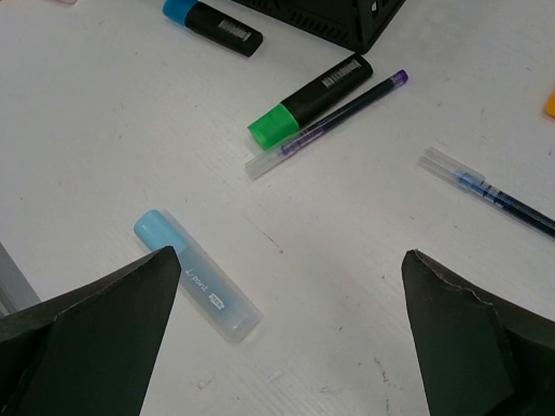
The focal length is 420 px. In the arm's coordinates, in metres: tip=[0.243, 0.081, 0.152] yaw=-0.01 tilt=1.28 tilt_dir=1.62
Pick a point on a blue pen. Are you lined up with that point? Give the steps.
Blue pen: pixel (440, 164)
Spot straight below the gripper: (338, 317)
Offset right in the picture ≈ 0.074 m
Offset up in the picture ≈ 0.103 m
Picture right, in the arm's axes = (cos(yaw), sin(yaw)) = (cos(-0.01), sin(-0.01)) = (1.000, -0.010)
Picture up, in the arm's axes = (-sin(yaw), cos(yaw)) = (0.010, 1.000)
Move = offset right × picture right + offset up × picture up = 0.074 × (1.000, -0.010) + 0.103 × (0.010, 1.000) = (0.075, 0.102) m
Goal = tip + move = (0.243, 0.081) + (0.075, 0.102) = (0.318, 0.183) m
Length of the move = √(0.075² + 0.102²) = 0.127 m
Lined up (within 0.02 m)? 0.127 ≥ 0.02, so no
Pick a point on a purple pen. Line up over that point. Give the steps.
Purple pen: pixel (258, 166)
Spot straight below the gripper: (338, 317)
Offset right in the picture ≈ -0.060 m
Offset up in the picture ≈ 0.114 m
Picture right, in the arm's axes = (cos(yaw), sin(yaw)) = (cos(-0.01), sin(-0.01)) = (1.000, -0.010)
Picture up, in the arm's axes = (-sin(yaw), cos(yaw)) = (0.010, 1.000)
Move = offset right × picture right + offset up × picture up = -0.060 × (1.000, -0.010) + 0.114 × (0.010, 1.000) = (-0.059, 0.115) m
Goal = tip + move = (0.243, 0.081) + (-0.059, 0.115) = (0.184, 0.196) m
Length of the move = √((-0.059)² + 0.115²) = 0.129 m
Lined up already (within 0.02 m)? 0.129 ≥ 0.02, so no
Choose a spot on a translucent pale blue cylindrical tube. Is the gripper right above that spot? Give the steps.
Translucent pale blue cylindrical tube: pixel (222, 301)
Spot straight below the gripper: (338, 317)
Offset right in the picture ≈ -0.082 m
Offset up in the picture ≈ 0.012 m
Picture right, in the arm's axes = (cos(yaw), sin(yaw)) = (cos(-0.01), sin(-0.01)) = (1.000, -0.010)
Picture up, in the arm's axes = (-sin(yaw), cos(yaw)) = (0.010, 1.000)
Move = offset right × picture right + offset up × picture up = -0.082 × (1.000, -0.010) + 0.012 × (0.010, 1.000) = (-0.082, 0.013) m
Goal = tip + move = (0.243, 0.081) + (-0.082, 0.013) = (0.161, 0.094) m
Length of the move = √((-0.082)² + 0.013²) = 0.083 m
Lined up (within 0.02 m)? 0.083 ≥ 0.02, so no
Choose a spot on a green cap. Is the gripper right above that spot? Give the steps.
Green cap: pixel (277, 125)
Spot straight below the gripper: (338, 317)
Offset right in the picture ≈ -0.041 m
Offset up in the picture ≈ 0.140 m
Picture right, in the arm's axes = (cos(yaw), sin(yaw)) = (cos(-0.01), sin(-0.01)) = (1.000, -0.010)
Picture up, in the arm's axes = (-sin(yaw), cos(yaw)) = (0.010, 1.000)
Move = offset right × picture right + offset up × picture up = -0.041 × (1.000, -0.010) + 0.140 × (0.010, 1.000) = (-0.040, 0.140) m
Goal = tip + move = (0.243, 0.081) + (-0.040, 0.140) = (0.203, 0.221) m
Length of the move = √((-0.040)² + 0.140²) = 0.146 m
Lined up (within 0.02 m)? 0.146 ≥ 0.02, so no
